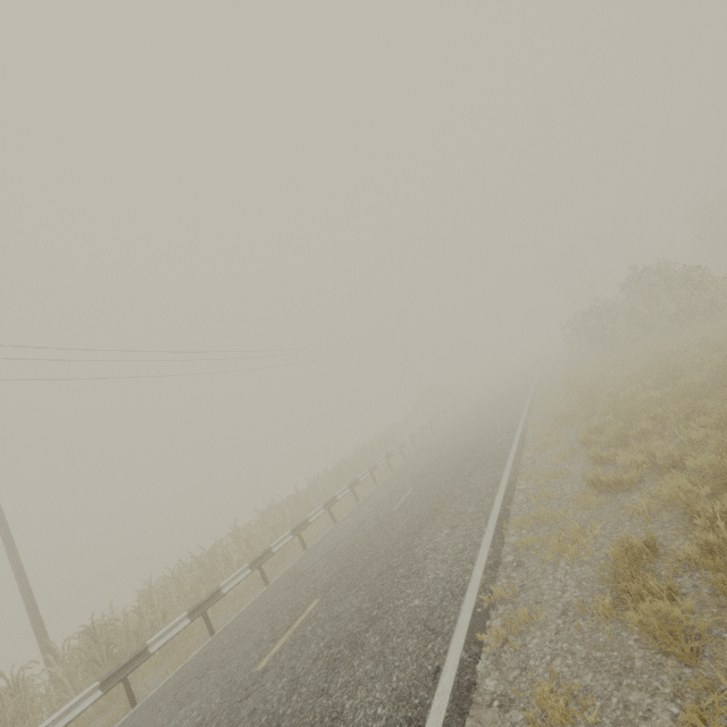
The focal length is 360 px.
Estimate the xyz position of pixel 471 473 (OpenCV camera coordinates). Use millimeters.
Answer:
(3259, 3294, 10922)

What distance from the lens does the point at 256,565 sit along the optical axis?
10.9 metres

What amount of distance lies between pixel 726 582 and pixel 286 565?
12.2 m

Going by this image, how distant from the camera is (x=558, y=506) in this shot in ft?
22.2

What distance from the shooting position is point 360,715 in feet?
13.1

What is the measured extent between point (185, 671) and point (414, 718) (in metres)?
6.44

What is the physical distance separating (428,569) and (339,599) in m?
1.93

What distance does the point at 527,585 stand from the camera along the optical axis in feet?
16.5

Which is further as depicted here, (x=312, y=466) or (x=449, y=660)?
(x=312, y=466)

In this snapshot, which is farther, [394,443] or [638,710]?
[394,443]

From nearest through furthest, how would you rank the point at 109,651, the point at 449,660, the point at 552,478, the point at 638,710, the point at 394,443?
the point at 638,710
the point at 449,660
the point at 552,478
the point at 109,651
the point at 394,443

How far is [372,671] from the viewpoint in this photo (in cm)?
457

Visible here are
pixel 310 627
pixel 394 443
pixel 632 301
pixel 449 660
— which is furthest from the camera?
pixel 394 443

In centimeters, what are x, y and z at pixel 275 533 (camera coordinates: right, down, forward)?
(-365, 704, 1507)

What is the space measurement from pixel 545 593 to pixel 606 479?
2.64m

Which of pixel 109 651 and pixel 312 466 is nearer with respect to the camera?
pixel 109 651

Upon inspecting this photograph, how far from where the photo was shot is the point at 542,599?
463 cm

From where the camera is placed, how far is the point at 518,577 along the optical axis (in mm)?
5289

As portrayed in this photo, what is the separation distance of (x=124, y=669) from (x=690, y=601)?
32.7 ft

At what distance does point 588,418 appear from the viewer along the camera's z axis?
11062 mm

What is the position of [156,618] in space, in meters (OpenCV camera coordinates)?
(-5.85, 7.20, 10.27)

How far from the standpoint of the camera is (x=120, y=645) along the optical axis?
1028 cm
